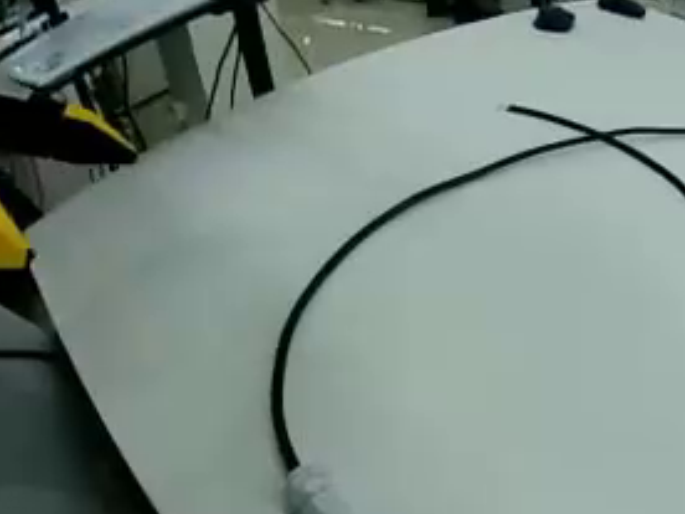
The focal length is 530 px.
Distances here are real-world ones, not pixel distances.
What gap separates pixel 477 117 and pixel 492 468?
0.37 metres

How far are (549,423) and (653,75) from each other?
0.57 m

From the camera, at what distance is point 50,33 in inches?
24.03

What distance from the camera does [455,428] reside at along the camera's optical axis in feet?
0.79

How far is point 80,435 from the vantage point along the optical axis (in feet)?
0.92

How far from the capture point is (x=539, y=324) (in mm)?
283

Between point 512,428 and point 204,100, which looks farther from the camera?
point 204,100

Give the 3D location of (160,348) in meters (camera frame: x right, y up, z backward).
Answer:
(-0.116, -0.053, -0.314)

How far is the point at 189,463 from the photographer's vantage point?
247 mm

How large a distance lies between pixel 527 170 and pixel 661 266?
142mm

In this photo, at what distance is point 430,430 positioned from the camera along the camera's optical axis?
0.24 m

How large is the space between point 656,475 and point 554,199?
229 mm

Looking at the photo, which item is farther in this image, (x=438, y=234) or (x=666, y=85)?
(x=666, y=85)

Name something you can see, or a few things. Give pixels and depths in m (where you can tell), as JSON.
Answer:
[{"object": "cable", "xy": [276, 393]}, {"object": "gland", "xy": [313, 502], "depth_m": 0.204}]

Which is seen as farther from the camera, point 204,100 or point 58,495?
point 204,100

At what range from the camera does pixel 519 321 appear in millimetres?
286

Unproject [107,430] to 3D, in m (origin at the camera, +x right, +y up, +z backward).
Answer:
(-0.140, -0.094, -0.272)

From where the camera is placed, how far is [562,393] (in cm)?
24.4
